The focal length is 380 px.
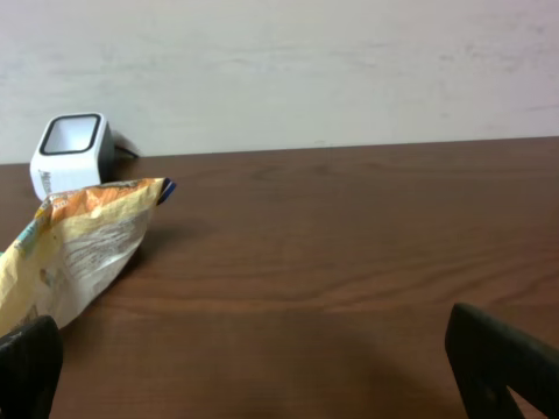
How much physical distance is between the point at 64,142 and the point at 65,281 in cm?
25.8

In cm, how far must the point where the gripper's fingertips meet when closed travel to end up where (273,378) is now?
19.5

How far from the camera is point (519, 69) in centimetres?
57.1

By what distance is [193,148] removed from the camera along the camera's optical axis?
59.7cm

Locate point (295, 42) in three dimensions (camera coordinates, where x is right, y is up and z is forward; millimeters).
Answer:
(21, 231, 523)

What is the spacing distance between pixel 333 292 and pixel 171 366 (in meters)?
0.151

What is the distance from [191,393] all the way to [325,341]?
0.107 metres

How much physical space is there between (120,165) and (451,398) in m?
0.521

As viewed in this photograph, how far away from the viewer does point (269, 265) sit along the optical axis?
0.375 metres

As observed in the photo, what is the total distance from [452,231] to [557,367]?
38.0cm

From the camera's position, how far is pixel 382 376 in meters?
0.273

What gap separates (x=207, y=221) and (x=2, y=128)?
393mm

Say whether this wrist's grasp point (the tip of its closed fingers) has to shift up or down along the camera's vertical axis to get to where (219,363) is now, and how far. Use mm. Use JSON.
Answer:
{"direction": "down", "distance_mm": 81}

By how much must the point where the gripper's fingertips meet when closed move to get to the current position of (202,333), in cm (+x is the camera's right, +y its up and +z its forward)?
(-5.4, -6.6, 20.8)

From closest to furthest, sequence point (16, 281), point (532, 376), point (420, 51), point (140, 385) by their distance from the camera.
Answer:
point (532, 376) < point (16, 281) < point (140, 385) < point (420, 51)

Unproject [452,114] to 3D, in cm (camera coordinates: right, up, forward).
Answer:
(26.3, 14.5, 60.0)

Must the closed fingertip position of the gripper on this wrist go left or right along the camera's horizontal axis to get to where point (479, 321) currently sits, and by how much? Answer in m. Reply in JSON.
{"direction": "right", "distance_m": 0.052}

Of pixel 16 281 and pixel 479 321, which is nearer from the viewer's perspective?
pixel 479 321

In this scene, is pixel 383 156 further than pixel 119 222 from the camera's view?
Yes

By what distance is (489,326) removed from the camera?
8.3cm

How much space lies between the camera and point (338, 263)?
376 millimetres

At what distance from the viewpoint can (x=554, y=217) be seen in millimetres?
443

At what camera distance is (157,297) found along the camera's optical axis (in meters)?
0.337

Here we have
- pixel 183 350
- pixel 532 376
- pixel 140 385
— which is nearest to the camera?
pixel 532 376

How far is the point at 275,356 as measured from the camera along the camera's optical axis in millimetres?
286

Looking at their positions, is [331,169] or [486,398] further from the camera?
[331,169]

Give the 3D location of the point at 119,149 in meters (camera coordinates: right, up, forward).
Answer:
(-0.258, 0.097, 0.587)
